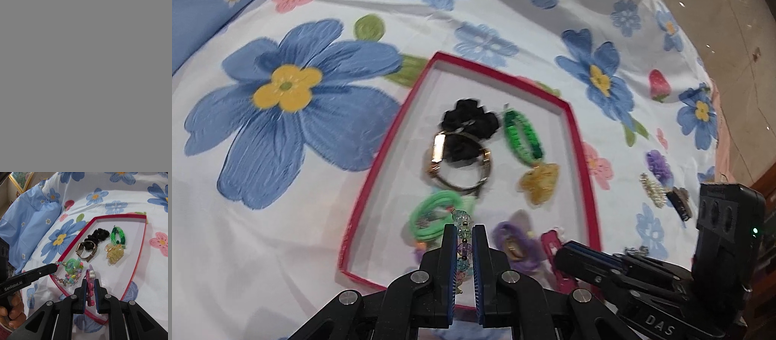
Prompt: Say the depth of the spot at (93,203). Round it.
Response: 37cm

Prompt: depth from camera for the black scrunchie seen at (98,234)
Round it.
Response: 24cm

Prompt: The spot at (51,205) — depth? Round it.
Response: 54cm

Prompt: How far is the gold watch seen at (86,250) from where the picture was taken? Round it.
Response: 24cm

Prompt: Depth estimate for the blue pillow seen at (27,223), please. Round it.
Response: 55cm

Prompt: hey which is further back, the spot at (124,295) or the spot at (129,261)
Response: The spot at (129,261)

